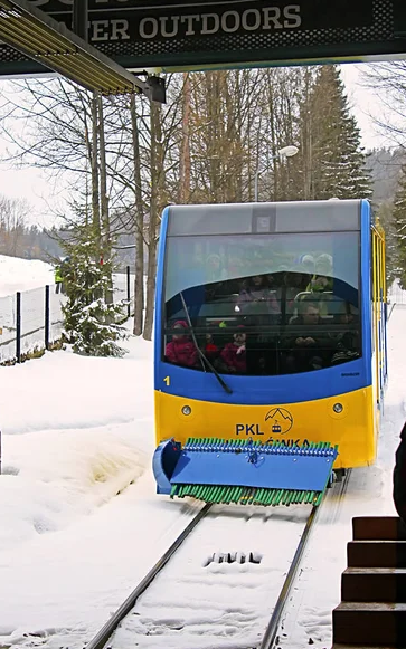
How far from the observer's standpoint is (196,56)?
6.02 metres

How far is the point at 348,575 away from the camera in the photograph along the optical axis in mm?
4296

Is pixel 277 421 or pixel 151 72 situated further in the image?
pixel 277 421

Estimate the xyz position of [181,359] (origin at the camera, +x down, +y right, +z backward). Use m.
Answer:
(0.36, -0.22, -10.64)

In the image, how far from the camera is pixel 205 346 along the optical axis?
10.6 meters

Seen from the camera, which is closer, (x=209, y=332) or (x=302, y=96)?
(x=209, y=332)

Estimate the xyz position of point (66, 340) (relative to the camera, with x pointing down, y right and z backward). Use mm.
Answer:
(380, -3314, -24556)

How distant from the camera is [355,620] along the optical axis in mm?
3952

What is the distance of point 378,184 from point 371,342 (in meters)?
67.1

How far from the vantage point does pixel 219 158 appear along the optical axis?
3210 centimetres

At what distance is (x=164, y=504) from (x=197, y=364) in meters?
1.49

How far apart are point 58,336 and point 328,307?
16.4 m

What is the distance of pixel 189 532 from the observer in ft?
29.4

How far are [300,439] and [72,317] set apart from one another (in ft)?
48.5

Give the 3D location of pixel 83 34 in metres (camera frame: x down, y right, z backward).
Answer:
(-1.66, -0.68, -5.75)

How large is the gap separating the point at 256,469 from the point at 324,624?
3.48m

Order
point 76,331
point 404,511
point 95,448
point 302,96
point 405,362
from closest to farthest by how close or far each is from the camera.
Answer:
point 404,511
point 95,448
point 76,331
point 405,362
point 302,96

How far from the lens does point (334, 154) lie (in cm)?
5754

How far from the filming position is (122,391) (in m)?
19.3

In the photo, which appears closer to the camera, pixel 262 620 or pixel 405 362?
pixel 262 620

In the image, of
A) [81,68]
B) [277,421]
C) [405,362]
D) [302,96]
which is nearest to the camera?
[81,68]

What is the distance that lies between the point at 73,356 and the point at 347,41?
18089mm

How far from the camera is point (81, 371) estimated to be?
71.5 feet
